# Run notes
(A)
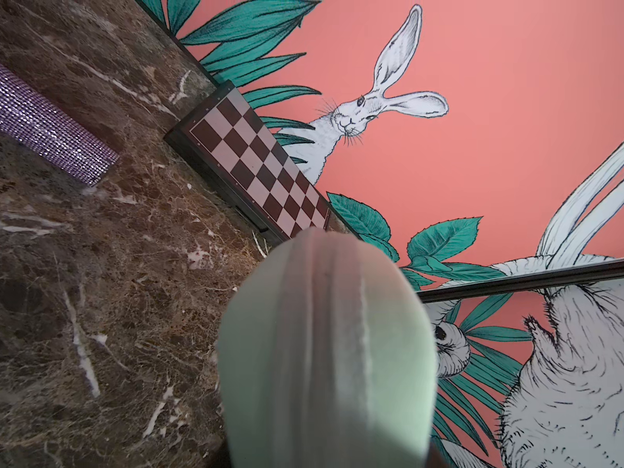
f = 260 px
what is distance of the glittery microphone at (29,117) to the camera The range from the camera to the glittery microphone at (29,117) is 20.5 centimeters.
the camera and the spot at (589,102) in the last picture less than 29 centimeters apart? no
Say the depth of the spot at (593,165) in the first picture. The distance between the lens and the spot at (593,165) in the first picture is 47.6 centimeters.
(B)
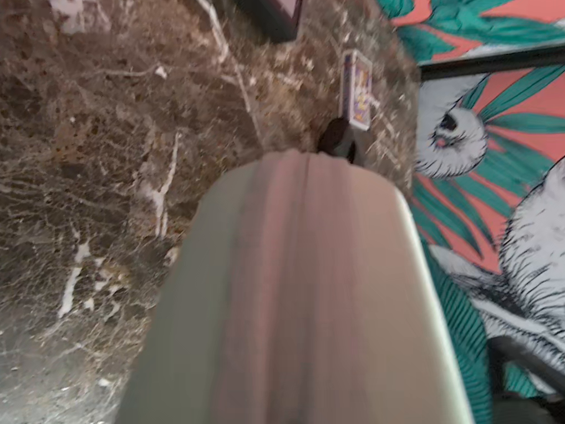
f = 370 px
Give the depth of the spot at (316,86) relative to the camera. In this image, the depth of the spot at (316,86) is roughly 43.4 centimeters.
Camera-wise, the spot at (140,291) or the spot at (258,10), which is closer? In this photo, of the spot at (140,291) and the spot at (258,10), the one closer to the camera is the spot at (140,291).
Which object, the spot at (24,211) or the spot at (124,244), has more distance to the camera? As for the spot at (24,211) and the spot at (124,244), the farther away is the spot at (124,244).
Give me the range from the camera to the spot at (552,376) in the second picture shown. The camera sees the spot at (552,376) in the second picture shown at a depth of 21.4 centimeters.
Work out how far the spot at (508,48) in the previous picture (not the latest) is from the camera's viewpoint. The spot at (508,48) in the previous picture (not the latest) sits 35.1 centimeters from the camera.
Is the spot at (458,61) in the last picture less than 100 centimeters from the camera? yes
